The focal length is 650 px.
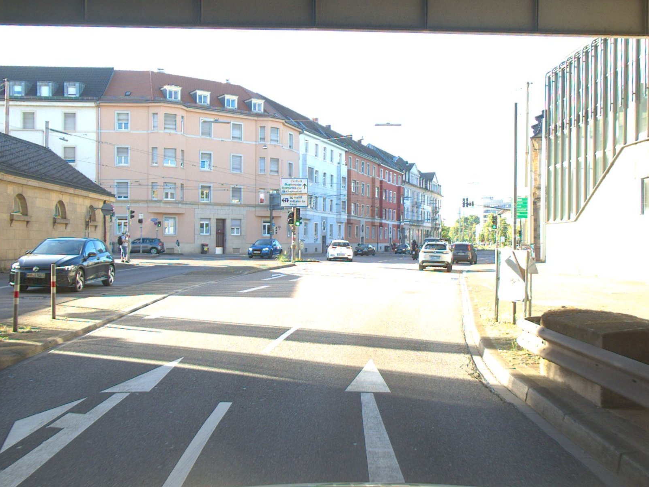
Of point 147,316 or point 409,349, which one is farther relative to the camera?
point 147,316

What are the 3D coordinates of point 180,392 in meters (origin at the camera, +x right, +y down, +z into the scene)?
(-1.44, 1.42, 6.58)

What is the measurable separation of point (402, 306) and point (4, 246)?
1719cm

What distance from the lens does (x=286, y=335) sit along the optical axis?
10438mm

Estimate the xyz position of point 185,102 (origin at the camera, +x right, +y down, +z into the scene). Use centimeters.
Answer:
(-1492, -1449, 7071)

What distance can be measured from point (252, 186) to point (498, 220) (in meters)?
38.3

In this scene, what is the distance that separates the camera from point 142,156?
67.4 m

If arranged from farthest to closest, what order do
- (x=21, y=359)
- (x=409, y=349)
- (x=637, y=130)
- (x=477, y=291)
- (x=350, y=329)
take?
(x=637, y=130) > (x=477, y=291) > (x=350, y=329) > (x=409, y=349) > (x=21, y=359)

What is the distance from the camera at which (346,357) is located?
27.9 ft

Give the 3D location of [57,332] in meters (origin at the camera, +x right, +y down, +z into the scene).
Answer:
(-4.20, 1.34, 10.37)

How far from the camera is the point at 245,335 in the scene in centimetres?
1044

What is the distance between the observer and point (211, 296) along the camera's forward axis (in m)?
17.0

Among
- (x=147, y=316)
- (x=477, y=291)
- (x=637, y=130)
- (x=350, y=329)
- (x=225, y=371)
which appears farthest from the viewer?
(x=637, y=130)

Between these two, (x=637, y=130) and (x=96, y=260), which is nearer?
(x=96, y=260)

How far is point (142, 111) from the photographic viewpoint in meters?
67.4

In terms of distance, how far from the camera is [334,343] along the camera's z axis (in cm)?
975

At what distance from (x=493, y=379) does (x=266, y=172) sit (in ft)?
224

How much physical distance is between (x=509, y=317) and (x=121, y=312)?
25.0 feet

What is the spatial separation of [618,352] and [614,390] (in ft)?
1.34

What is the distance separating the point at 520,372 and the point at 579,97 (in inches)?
984

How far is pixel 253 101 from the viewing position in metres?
75.5

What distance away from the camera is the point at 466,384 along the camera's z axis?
696 cm

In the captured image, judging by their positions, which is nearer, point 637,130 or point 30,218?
point 637,130
